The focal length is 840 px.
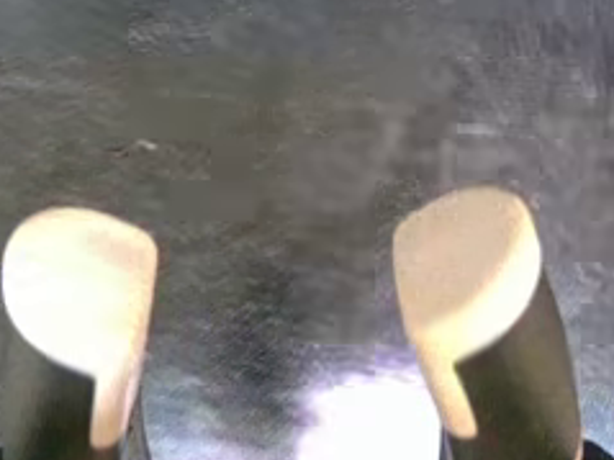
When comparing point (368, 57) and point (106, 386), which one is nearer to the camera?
point (106, 386)

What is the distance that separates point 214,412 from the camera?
0.271m

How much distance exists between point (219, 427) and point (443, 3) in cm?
16.0

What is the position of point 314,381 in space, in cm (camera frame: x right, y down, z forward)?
(0.2, 4.9, 27.3)

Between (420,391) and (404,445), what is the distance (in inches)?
0.70

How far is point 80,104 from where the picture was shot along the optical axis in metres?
0.278

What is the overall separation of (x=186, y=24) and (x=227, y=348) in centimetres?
11.0

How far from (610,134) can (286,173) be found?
11.0 cm

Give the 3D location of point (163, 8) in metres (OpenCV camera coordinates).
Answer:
(-0.049, -0.076, 0.281)

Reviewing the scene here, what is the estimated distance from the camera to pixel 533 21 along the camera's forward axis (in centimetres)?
28.5

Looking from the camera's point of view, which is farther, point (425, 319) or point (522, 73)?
point (522, 73)

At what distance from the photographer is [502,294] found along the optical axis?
74 mm

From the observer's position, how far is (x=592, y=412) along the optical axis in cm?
27.6

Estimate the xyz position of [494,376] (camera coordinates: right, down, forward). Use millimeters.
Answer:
(17, 13, 75)

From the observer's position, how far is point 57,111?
277 millimetres

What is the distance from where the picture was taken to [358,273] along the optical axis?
0.276 metres

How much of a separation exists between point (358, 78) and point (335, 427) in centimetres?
11.6

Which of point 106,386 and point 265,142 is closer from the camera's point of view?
point 106,386

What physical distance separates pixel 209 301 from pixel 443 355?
20.3cm

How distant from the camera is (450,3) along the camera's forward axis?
285mm

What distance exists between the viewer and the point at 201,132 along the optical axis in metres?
0.278
